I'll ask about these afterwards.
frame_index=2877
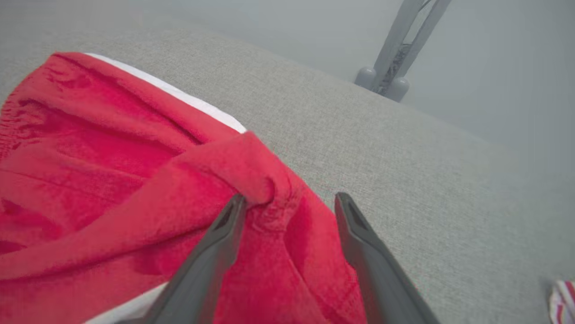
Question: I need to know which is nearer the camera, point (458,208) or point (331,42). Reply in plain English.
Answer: Closer: point (458,208)

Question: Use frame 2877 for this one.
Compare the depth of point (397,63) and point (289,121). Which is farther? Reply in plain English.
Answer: Point (397,63) is the more distant one.

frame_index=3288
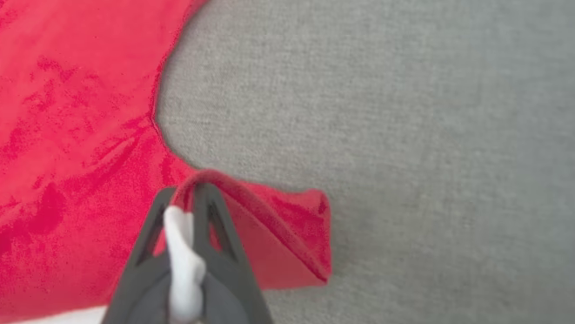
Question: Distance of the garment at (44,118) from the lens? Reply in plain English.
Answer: Roughly 220 mm from the viewpoint.

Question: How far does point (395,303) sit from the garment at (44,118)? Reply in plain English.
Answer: Around 198 mm, point to point.

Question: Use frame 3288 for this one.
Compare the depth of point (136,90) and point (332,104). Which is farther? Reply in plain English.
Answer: Point (136,90), by depth.

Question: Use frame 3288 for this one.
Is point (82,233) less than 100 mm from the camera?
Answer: no

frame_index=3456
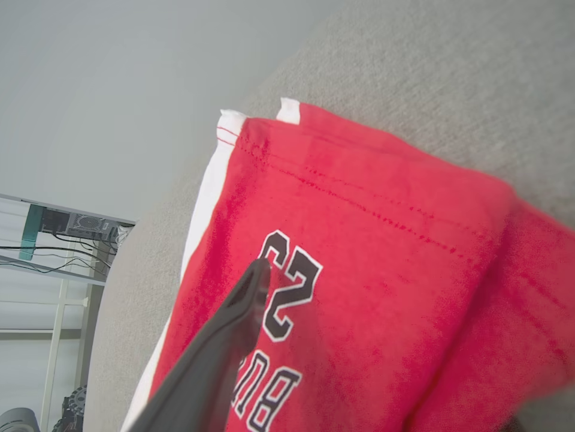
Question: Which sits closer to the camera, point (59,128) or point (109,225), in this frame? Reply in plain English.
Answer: Point (59,128), it seems.

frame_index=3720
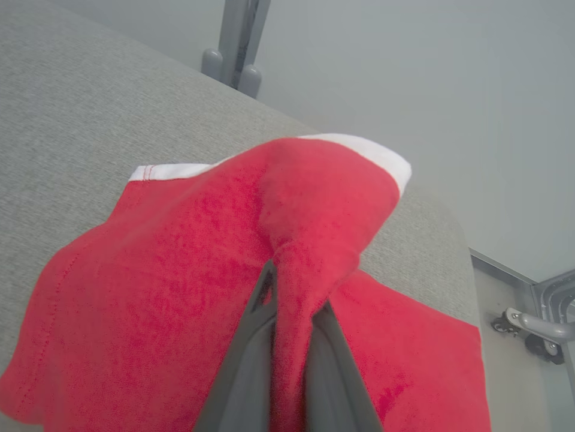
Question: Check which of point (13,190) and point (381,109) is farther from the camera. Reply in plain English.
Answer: That's point (381,109).

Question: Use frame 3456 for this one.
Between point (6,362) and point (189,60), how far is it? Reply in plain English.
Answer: Just about 2201 mm.

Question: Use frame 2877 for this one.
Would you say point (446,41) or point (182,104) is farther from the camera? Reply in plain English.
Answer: Farther: point (446,41)

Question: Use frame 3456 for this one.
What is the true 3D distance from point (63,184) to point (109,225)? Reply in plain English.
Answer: About 656 mm, straight-line.

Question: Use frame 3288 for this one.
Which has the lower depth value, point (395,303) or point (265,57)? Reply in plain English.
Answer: Closer: point (395,303)

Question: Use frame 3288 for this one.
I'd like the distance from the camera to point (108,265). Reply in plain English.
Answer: Around 194 mm.

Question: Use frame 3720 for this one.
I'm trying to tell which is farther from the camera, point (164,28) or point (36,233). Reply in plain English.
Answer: Probably point (164,28).

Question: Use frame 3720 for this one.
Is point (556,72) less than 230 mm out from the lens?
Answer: no

